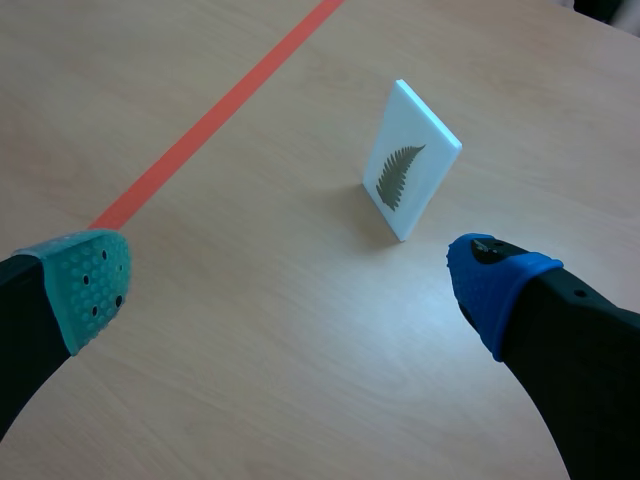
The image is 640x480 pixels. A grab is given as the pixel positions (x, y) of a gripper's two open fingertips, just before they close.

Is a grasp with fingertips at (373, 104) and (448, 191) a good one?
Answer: Yes

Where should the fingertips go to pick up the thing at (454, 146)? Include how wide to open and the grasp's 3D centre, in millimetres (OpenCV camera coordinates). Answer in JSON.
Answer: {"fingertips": [[380, 102], [449, 189]], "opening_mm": 81, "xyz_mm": [59, -64, 264]}

